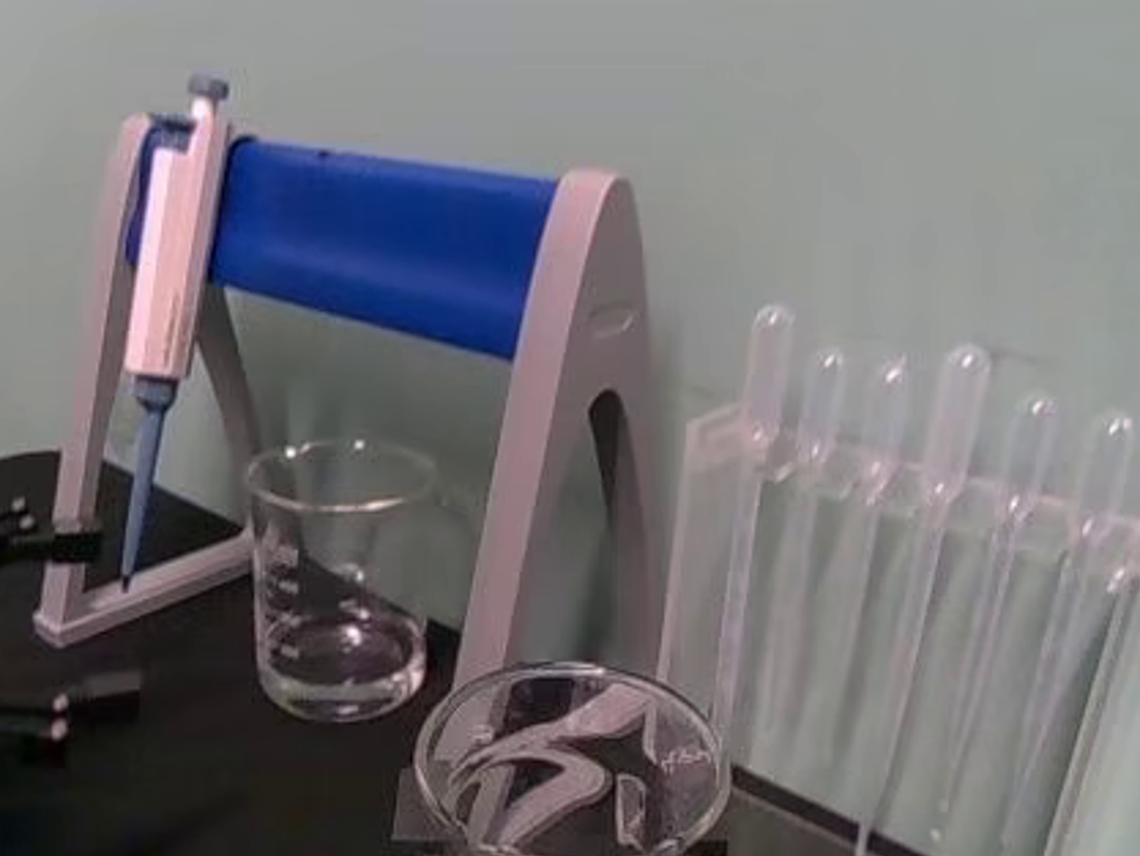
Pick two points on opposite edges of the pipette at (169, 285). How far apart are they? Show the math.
Physical span ≈ 23.8 cm
Edges: (124, 589), (200, 78)
Span in the image = √((200 − 124)² + (589 − 78)²) = 517 px
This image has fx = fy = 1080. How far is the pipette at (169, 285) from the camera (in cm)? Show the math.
Distance from the camera = focal length × physical span / span in the image = 1080 × 23.8 / 517 = 49.7 cm
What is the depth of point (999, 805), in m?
0.429
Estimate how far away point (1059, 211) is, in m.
0.364
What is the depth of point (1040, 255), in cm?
37.1
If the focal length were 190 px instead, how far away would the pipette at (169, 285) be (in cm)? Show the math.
Distance from the camera = focal length × physical span / span in the image = 190 × 23.8 / 517 = 8.7 cm
